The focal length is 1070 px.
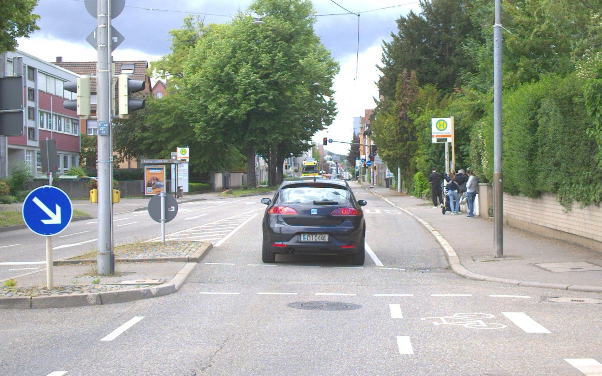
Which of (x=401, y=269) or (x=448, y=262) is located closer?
(x=401, y=269)

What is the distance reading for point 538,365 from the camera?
8.71 meters

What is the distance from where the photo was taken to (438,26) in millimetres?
75238

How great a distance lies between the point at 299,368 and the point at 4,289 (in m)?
7.18

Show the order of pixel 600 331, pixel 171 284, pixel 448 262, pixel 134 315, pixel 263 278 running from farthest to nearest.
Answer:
pixel 448 262 > pixel 263 278 > pixel 171 284 > pixel 134 315 > pixel 600 331

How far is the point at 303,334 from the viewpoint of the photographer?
1037 cm

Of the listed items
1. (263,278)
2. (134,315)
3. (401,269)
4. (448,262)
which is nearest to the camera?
(134,315)

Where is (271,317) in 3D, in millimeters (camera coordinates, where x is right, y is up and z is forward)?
(-296, -1415, 11490)

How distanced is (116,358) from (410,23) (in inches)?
2653

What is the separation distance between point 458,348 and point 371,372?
144 centimetres

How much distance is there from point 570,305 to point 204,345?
521 cm

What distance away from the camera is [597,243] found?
62.7 feet

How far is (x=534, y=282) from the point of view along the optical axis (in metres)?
15.0

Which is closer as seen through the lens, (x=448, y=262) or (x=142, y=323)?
(x=142, y=323)

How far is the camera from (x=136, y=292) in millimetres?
12903

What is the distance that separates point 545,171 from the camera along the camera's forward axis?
22612 mm

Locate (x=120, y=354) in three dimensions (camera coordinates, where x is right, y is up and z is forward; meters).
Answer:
(-1.54, -1.46, 9.25)

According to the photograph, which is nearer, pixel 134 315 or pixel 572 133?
pixel 134 315

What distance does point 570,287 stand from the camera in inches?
561

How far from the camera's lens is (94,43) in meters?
15.7

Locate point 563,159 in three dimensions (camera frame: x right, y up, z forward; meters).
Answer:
(5.20, 0.48, 21.09)

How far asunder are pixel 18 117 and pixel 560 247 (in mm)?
22954

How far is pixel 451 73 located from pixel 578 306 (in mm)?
62864
